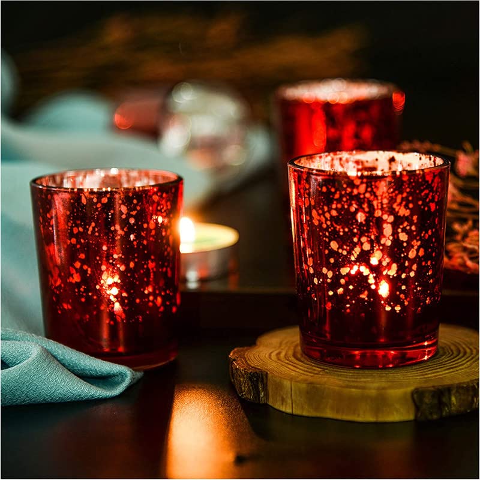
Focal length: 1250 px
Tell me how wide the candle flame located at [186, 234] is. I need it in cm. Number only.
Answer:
0.7
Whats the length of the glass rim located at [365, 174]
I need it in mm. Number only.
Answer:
53
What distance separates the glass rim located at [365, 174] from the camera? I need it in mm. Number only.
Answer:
399
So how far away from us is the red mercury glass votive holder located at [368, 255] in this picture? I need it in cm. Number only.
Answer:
40.6
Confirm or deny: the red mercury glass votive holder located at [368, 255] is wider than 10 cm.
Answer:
No
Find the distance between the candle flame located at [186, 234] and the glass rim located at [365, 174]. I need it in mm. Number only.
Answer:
154
